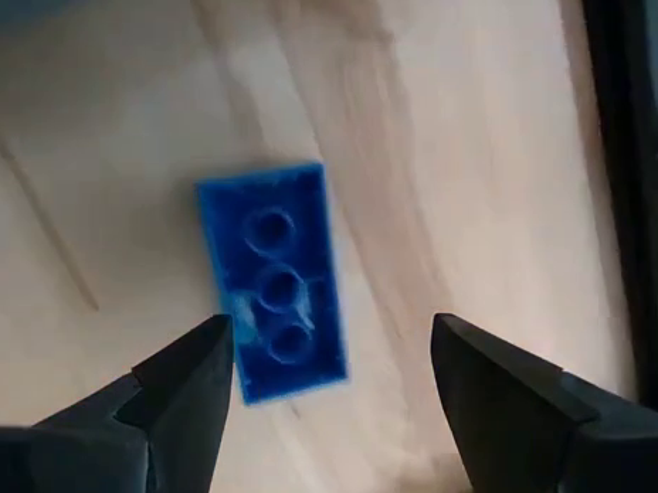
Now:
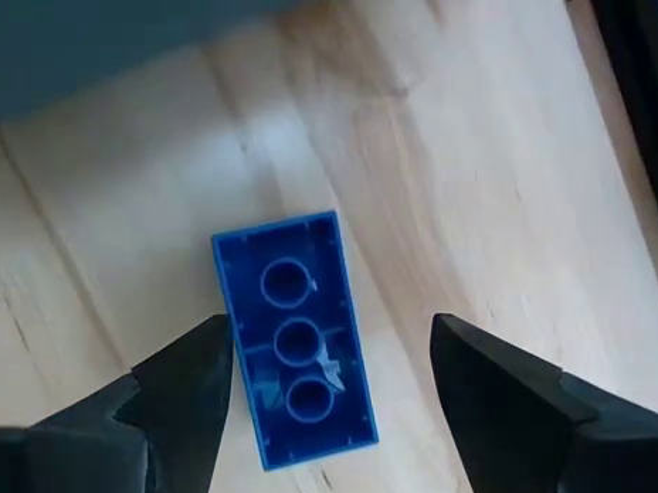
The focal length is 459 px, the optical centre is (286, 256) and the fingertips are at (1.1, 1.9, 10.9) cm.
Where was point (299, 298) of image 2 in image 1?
[284, 248]
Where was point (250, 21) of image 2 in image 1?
out of view
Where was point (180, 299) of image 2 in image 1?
[157, 239]
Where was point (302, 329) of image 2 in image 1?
[286, 278]
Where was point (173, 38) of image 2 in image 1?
out of view
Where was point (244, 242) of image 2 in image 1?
[231, 192]
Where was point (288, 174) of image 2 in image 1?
[270, 116]
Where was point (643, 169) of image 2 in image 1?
[598, 130]
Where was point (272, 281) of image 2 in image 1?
[258, 230]
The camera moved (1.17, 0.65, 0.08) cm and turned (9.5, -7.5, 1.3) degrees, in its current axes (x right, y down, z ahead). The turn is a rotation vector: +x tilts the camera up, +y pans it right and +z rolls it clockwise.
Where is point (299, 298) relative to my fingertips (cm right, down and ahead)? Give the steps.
In image 1: (284, 248)
Lens distortion: small
Corrected for the turn = (284, 248) rotated by (-9.5, 7.5, -1.3) degrees = (346, 324)
Shift in x = 346 − 299 = 47 px
Pixels from centre = 346 − 286 = 60 px
Depth = (focal length × move right − pixels from centre × move ahead) ÷ shift = (459 × 1.17 − 60 × 0.08) ÷ 47 = (537.03 − 4.8) ÷ 47 = 532.23 ÷ 47 = 11.3 cm
Right of the camera = (x − centre x) × depth ÷ focal length = (299 − 286) × 11.3 ÷ 459 = 0.3 cm
Down from the camera = (y − centre y) × depth ÷ focal length = (298 − 256) × 11.3 ÷ 459 = 1.0 cm
From the fingertips = (right, down, depth) − fingertips = (0.3, 1.0, 11.3) − (1.1, 1.9, 10.9) = (-0.8, -0.9, 0.4) cm
Would the fingertips close on that exact spot? maybe
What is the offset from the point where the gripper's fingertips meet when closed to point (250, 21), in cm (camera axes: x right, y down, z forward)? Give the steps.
In image 1: out of view, so can't triangulate
Depth by eye ≈ 12.8 cm
Right of the camera = (x − centre x) × depth ÷ focal length = (250 − 286) × 12.8 ÷ 459 = -1.0 cm
Down from the camera = (y − centre y) × depth ÷ focal length = (21 − 256) × 12.8 ÷ 459 = -6.6 cm
From the fingertips = (right, down, depth) − fingertips = (-1.0, -6.6, 12.8) − (1.1, 1.9, 10.9) = (-2.1, -8.5, 1.9) cm
Would the fingertips close on that exact spot? no
